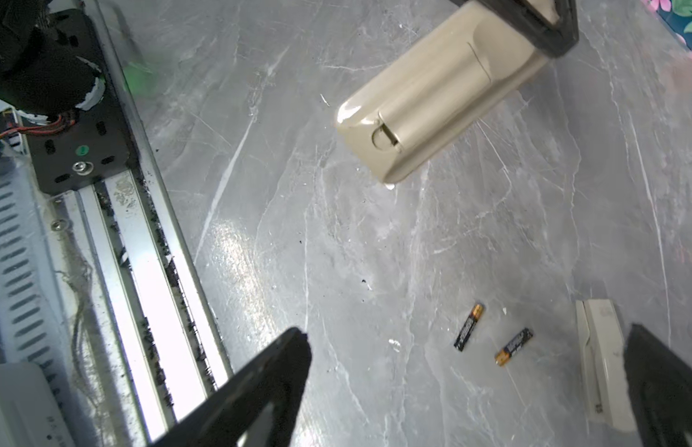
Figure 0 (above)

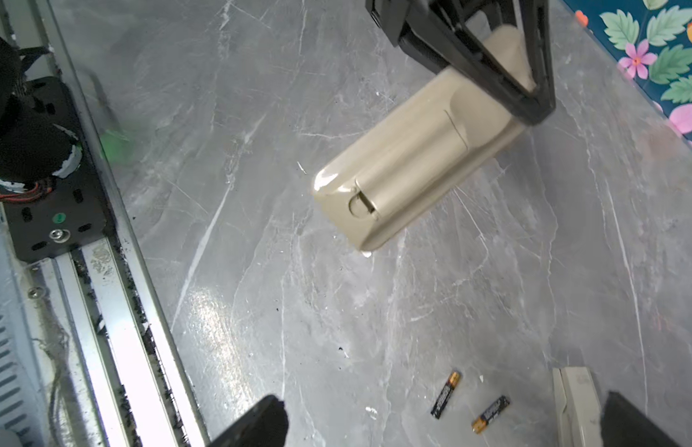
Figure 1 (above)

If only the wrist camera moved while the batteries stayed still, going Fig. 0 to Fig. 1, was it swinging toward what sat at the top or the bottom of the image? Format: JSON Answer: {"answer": "the top"}
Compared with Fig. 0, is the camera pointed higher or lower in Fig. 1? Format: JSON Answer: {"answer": "higher"}
